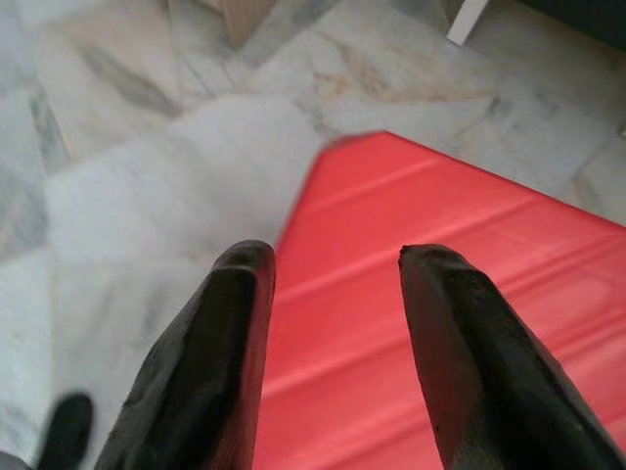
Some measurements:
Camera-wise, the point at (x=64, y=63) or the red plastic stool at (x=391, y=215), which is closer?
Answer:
The red plastic stool at (x=391, y=215)
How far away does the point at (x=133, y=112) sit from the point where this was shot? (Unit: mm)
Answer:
Roughly 763 millimeters
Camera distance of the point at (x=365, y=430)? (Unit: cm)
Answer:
Roughly 23.2 centimeters
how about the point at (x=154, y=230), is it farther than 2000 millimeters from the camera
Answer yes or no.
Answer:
No
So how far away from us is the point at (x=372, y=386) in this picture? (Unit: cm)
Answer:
Roughly 23.9 centimeters
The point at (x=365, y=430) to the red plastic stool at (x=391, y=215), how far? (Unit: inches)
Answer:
Roughly 5.3 inches
